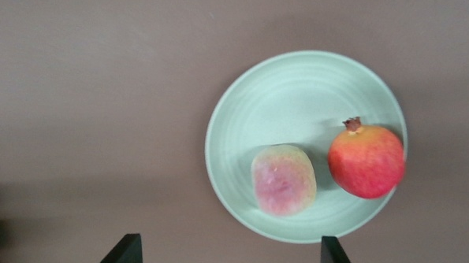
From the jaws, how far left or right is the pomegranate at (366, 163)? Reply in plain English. The horizontal offset in the image from the tool tip to the pomegranate at (366, 163) is 12 cm to the right.
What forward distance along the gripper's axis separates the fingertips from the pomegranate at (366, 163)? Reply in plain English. In the pointing direction, the distance still to close between the jaws and the pomegranate at (366, 163) is 13 cm.
